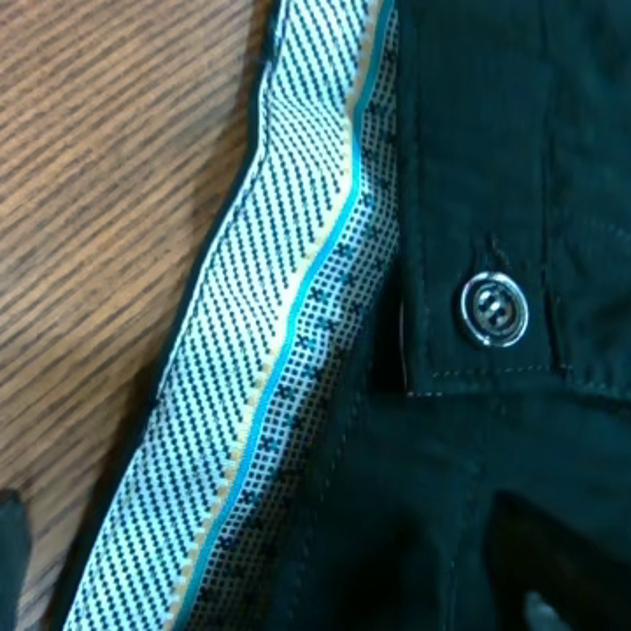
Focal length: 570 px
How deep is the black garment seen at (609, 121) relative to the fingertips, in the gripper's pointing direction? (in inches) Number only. 2.4
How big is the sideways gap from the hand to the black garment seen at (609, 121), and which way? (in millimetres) right: 78
